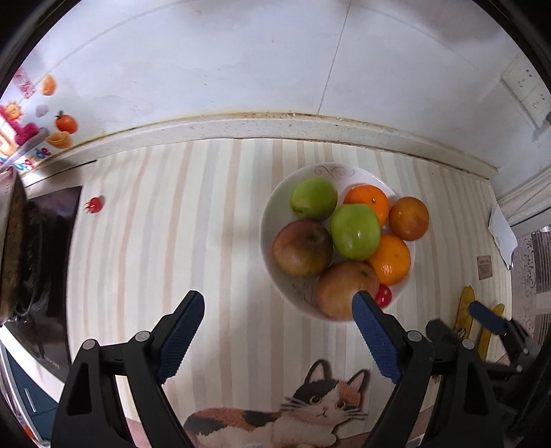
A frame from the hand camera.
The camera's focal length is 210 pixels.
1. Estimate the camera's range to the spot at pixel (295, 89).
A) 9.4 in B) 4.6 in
A
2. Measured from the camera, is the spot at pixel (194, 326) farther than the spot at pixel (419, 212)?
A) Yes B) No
B
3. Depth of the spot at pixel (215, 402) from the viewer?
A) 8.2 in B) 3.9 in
A
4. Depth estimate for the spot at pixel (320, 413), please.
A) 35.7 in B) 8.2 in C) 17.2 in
B
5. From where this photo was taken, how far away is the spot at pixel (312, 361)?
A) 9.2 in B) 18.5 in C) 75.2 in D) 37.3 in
A
